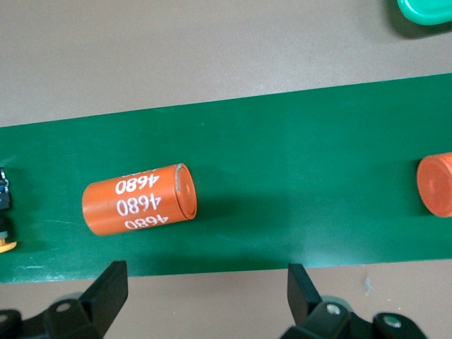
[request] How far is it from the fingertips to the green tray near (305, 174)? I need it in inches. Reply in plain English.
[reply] Distance from the fingertips to the green tray near (305, 174): 4.5 inches.
